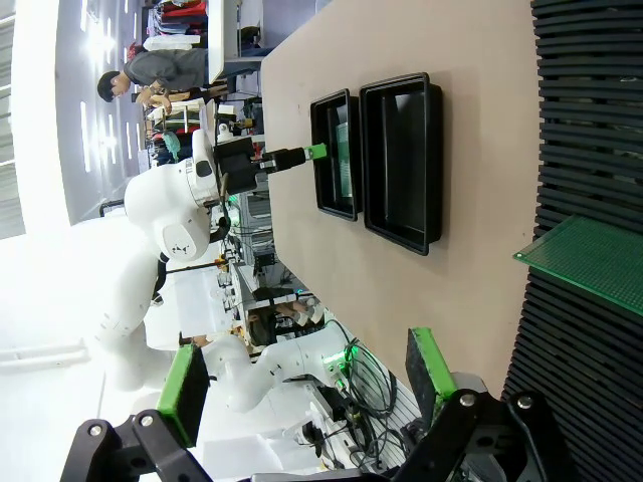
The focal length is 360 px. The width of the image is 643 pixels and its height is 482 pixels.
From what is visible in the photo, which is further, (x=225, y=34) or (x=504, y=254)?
(x=225, y=34)

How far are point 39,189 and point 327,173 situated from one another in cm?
413.8

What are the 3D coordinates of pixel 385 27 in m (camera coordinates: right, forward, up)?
(0.080, 0.403, 0.283)

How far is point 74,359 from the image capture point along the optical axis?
12.120ft

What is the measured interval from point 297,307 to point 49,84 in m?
3.70

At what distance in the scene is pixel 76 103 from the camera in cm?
373.0

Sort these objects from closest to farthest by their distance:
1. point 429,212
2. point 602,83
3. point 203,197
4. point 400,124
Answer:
point 602,83
point 429,212
point 400,124
point 203,197

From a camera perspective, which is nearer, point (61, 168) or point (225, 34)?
point (225, 34)

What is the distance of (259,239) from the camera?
2801 millimetres

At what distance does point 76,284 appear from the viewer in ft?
11.82

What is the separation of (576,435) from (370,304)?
15.33 inches

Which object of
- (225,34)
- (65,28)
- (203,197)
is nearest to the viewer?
(203,197)

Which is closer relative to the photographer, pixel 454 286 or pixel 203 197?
pixel 454 286

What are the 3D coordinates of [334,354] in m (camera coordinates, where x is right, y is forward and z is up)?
(0.033, 1.019, -0.307)

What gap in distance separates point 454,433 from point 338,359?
3.168 ft

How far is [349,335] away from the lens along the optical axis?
1.04m

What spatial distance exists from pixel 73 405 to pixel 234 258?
2702 mm

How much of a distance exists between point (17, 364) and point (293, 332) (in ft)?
12.07

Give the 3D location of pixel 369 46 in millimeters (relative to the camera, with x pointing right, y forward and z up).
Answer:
(64, 446, 278)

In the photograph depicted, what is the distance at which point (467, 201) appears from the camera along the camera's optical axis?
13.41 inches

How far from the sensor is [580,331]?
21.6 centimetres

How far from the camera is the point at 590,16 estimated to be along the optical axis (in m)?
0.15

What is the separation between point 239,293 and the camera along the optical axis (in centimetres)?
260.5
